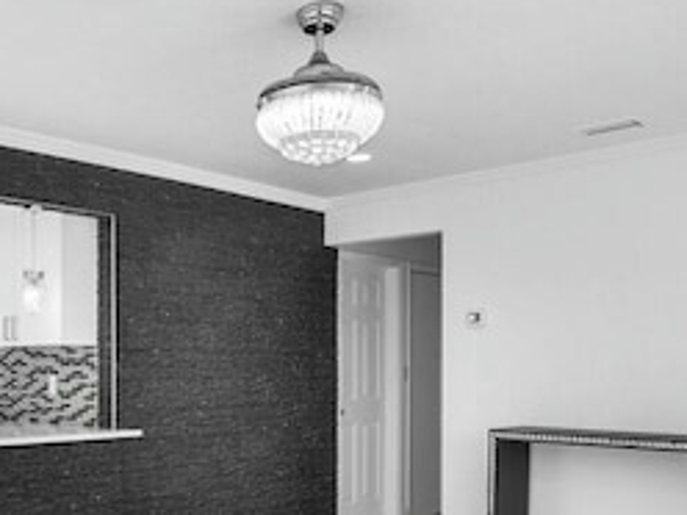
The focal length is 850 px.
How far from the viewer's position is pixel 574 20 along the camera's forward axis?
3365 millimetres

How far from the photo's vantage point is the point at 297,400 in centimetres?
594

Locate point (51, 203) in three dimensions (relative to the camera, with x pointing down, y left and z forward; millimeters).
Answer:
(-299, 1548, 4358)

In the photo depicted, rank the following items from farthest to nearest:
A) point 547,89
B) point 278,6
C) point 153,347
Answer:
point 153,347
point 547,89
point 278,6

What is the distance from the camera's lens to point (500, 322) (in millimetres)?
5551

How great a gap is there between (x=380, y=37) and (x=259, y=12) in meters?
0.53

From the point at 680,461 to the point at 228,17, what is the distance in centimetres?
347

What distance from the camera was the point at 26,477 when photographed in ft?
13.2

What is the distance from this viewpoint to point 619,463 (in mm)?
5106

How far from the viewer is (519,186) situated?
5.56 meters

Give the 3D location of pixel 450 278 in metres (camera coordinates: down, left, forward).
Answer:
(0.16, -0.64, 5.76)

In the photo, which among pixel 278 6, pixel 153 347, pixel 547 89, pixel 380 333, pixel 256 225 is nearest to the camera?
pixel 278 6

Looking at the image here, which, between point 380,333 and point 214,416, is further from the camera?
point 380,333

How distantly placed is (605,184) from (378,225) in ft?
4.80

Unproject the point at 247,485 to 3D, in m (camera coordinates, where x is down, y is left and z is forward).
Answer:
(1.50, 0.62, 5.43)

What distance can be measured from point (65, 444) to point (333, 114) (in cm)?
246

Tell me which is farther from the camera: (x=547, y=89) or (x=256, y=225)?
(x=256, y=225)

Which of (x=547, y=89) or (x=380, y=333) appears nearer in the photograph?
(x=547, y=89)

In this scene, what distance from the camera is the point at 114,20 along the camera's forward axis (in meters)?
2.97

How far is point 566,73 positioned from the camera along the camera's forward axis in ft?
12.9

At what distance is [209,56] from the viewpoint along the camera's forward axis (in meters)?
3.39

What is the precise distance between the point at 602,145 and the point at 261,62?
2.36m

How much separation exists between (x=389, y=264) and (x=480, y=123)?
2667 millimetres
